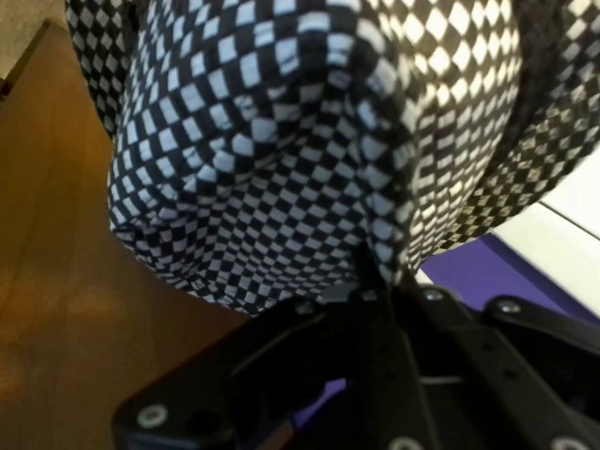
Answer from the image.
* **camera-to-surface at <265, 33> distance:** 9.3 centimeters
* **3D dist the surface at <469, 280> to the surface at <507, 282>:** 3.7 centimeters
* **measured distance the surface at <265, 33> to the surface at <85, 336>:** 42.0 centimeters
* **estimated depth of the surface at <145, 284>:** 56.7 centimeters
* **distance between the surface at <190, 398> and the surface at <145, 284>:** 51.0 centimeters
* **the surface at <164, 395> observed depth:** 8.9 centimeters
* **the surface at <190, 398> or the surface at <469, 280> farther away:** the surface at <469, 280>
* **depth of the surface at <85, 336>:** 43.4 centimeters
